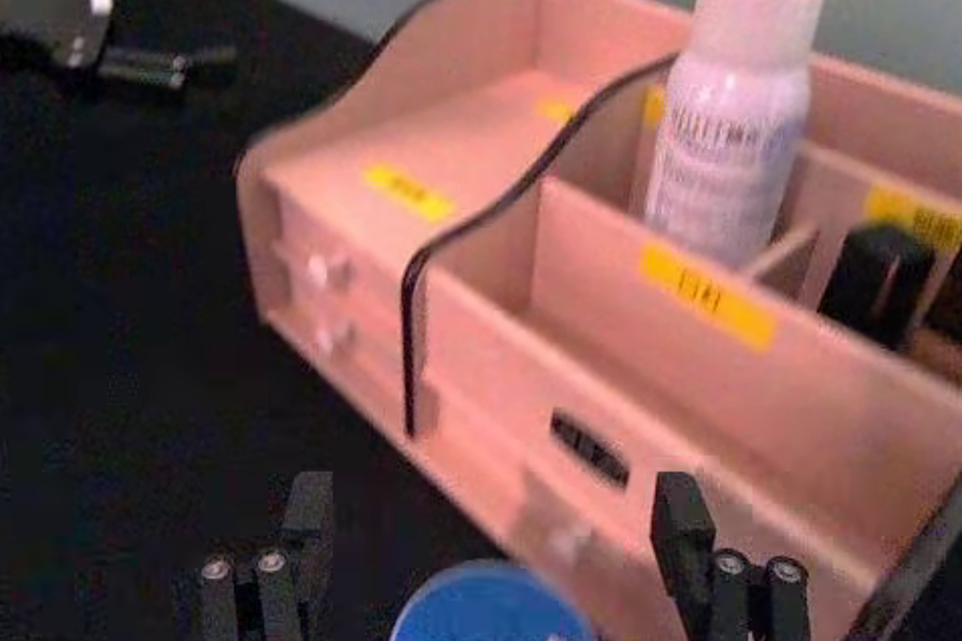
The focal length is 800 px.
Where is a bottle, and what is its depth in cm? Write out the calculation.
Pixel: (737, 103)
Edges: (668, 79), (803, 120)
Size in pixels = √((803 - 668)² + (120 - 79)²) = 141 px
Real size ≈ 4.2 cm
Distance from the camera = focal length · real size / size in pixels = 800 · 4.2 / 141 = 23.8 cm
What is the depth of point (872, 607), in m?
0.172
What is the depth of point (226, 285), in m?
0.409
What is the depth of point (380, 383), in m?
0.345
